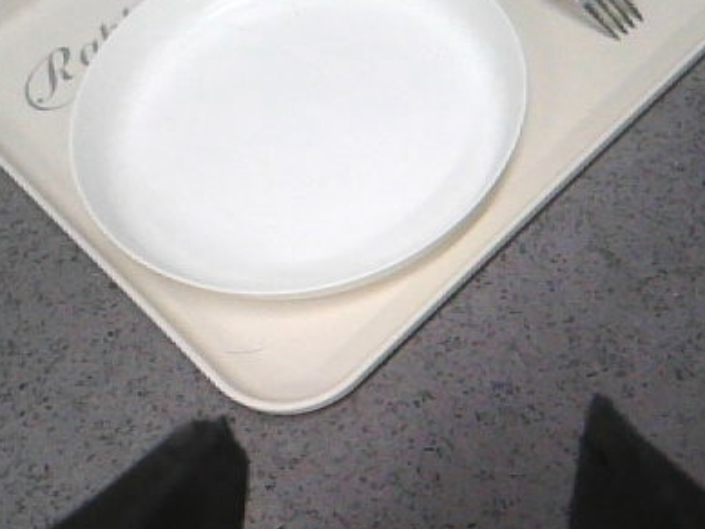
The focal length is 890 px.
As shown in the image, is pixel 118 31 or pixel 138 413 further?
pixel 118 31

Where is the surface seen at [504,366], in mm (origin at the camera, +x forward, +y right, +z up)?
(306, 53, -36)

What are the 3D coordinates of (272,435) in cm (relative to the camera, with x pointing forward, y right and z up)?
(30.9, -2.7, -5.9)

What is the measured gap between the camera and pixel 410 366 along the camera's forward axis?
1.025 feet

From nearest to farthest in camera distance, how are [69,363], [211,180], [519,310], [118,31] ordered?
1. [519,310]
2. [69,363]
3. [211,180]
4. [118,31]

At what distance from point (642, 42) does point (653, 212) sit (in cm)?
8.4

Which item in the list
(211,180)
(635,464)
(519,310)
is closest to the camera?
(635,464)

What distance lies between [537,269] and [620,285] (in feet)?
0.100

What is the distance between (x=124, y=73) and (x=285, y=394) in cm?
16.6

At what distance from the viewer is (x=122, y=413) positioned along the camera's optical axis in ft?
1.062

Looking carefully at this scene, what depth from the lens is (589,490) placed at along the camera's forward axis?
0.112 meters

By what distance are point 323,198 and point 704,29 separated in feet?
0.569

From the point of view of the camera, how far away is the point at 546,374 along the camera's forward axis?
0.303 metres

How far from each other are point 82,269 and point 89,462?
8.1 cm

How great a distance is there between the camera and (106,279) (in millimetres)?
354

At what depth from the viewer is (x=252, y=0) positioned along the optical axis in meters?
0.410

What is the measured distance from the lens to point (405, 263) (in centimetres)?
32.2

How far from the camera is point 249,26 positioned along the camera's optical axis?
40.6cm

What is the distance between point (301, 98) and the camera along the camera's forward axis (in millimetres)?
380

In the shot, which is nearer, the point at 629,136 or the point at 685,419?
the point at 685,419

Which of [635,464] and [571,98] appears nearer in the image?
[635,464]

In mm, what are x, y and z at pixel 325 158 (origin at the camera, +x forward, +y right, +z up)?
(361, -11, 43)

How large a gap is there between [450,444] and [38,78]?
0.836 feet
